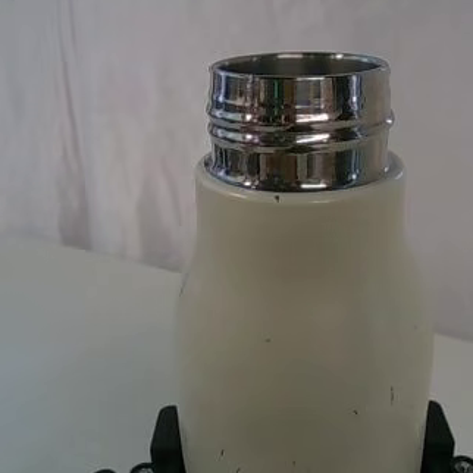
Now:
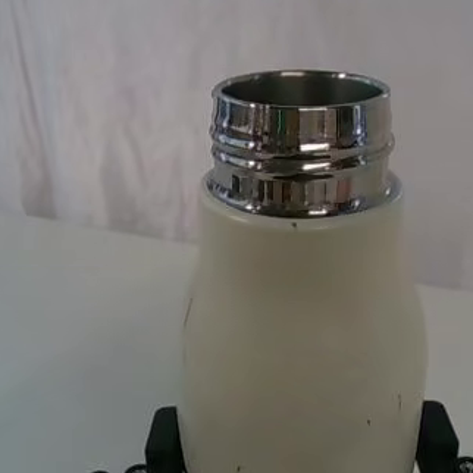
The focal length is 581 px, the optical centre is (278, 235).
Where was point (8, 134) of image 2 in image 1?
[48, 164]
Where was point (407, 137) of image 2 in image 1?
[441, 193]
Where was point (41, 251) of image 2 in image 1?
[77, 284]
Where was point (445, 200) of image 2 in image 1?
out of view
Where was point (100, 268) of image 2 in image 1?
[134, 305]
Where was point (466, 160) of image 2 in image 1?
out of view
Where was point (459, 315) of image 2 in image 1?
out of view
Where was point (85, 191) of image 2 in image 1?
[120, 223]
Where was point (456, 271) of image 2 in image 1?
out of view
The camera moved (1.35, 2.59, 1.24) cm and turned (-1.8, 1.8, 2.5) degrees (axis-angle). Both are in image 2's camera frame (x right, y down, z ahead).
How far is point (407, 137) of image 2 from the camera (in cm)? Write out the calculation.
Same point in image 1: (441, 193)
Lens distortion: small
With the camera's turn undone = (441, 193) rotated by (1.8, -1.8, -2.5) degrees = (420, 168)
Disparity in y = 168 - 137 = 31 px
Pixels from centre = 168 - 235 = -67 px
Depth = (focal length * move down - pixels from centre * move ahead) / disparity = (581 * 2.59 - (-67) * 1.24) / 31 = (1504.79 - (-83.08)) / 31 = 1587.87 / 31 = 51.2 cm
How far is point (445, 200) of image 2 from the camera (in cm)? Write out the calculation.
Same point in image 1: out of view, so can't triangulate
Depth by eye ≈ 50.9 cm
